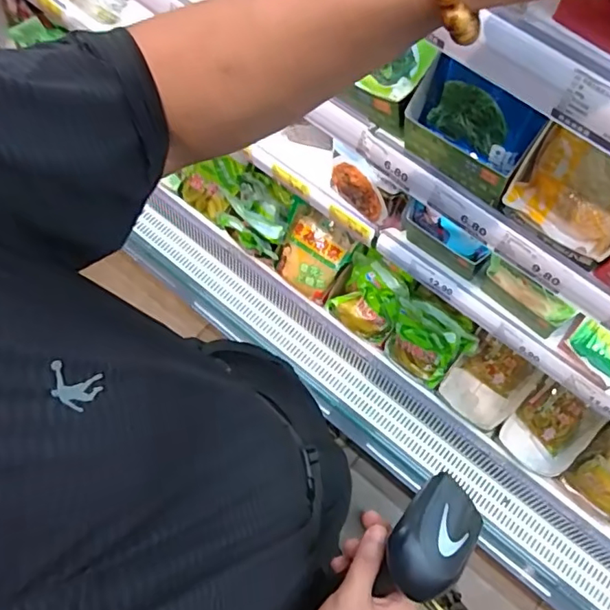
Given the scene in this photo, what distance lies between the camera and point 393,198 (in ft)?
2.643

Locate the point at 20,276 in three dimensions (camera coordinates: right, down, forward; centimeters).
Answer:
(-13.2, -1.4, 28.0)

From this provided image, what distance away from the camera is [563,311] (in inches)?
27.75

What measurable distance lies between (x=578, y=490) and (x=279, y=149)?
87.0 centimetres

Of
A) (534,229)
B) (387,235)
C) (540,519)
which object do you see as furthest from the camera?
(540,519)

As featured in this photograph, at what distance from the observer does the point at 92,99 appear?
0.318m

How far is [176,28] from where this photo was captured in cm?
32.9

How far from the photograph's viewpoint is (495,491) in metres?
1.108

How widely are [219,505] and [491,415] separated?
0.837 meters

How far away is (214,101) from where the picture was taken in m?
0.339

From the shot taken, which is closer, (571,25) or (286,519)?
(571,25)

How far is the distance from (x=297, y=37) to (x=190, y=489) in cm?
26.9

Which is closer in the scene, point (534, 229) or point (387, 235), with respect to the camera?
point (534, 229)

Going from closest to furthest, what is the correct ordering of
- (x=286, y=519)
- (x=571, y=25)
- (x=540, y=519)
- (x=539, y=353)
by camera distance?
(x=571, y=25), (x=286, y=519), (x=539, y=353), (x=540, y=519)

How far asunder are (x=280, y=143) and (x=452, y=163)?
478 millimetres

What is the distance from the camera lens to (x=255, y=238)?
114.3 cm

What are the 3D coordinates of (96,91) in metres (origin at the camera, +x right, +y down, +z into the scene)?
(-0.113, -0.121, 0.322)

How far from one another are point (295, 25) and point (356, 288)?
2.713 feet

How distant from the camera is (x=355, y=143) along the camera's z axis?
0.649 meters

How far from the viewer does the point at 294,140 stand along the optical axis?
934 mm

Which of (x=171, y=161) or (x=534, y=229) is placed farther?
(x=534, y=229)

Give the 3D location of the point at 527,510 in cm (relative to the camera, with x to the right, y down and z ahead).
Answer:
(48.7, 44.6, 107.3)

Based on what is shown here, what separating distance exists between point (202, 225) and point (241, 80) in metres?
1.030
